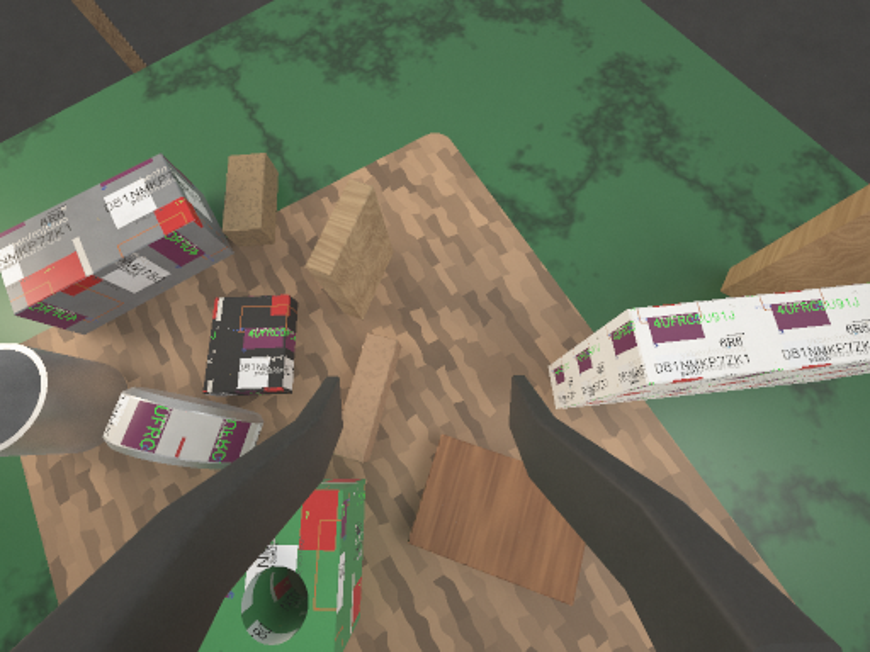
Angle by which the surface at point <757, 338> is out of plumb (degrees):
90°
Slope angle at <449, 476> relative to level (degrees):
0°
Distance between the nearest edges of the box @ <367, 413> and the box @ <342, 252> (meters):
0.019m
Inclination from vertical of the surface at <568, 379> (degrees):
0°
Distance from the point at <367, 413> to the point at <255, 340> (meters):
0.105m
